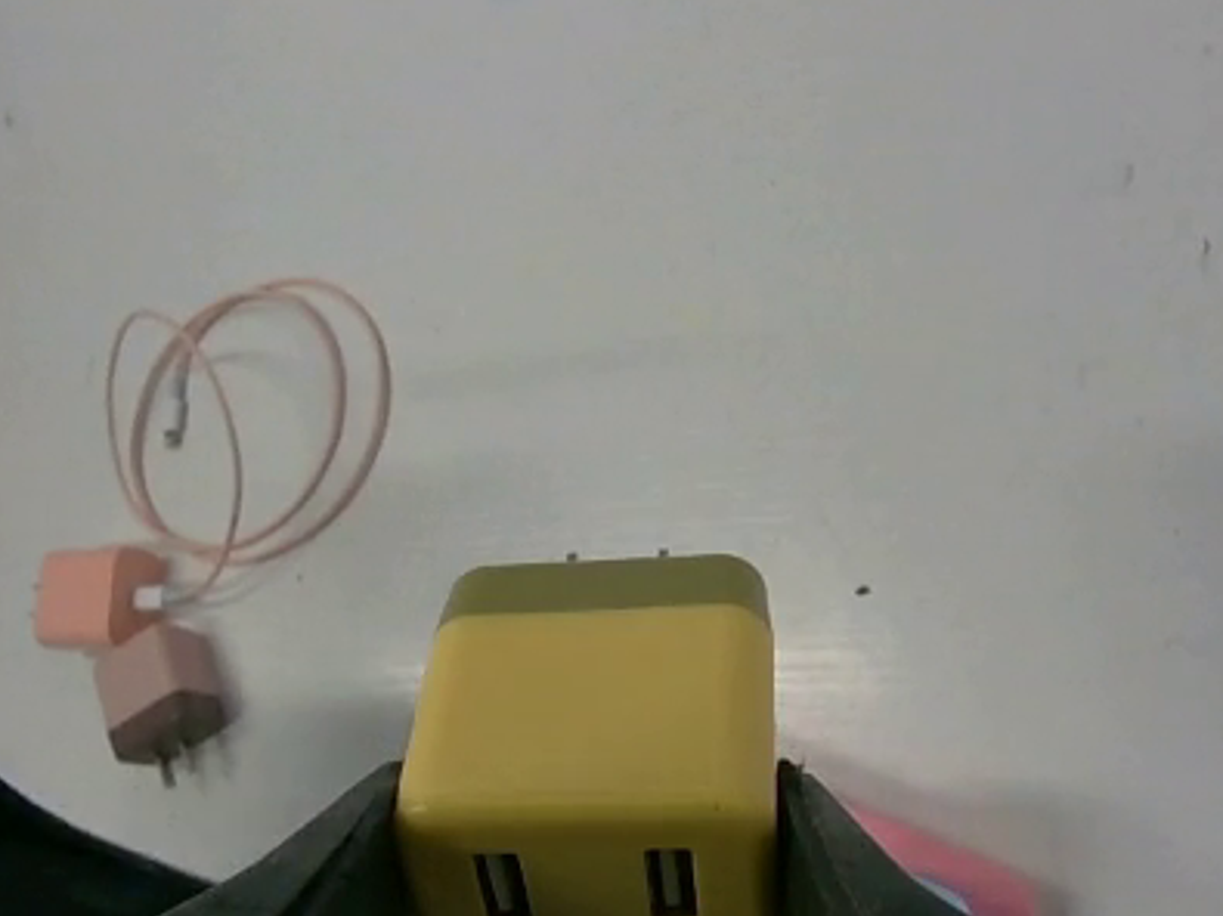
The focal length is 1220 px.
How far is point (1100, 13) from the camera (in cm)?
39.9
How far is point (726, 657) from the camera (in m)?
0.138
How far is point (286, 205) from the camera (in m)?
0.521
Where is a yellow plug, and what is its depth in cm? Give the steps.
Position in the image: (589, 781)
Edge pixels: (405, 761), (771, 754)
Size in the image = sqrt((771 - 405)**2 + (761 - 754)**2) = 366 px
True size ~ 3.9 cm
Depth = focal length * true size / size in the image = 1220 * 3.9 / 366 = 13.0 cm
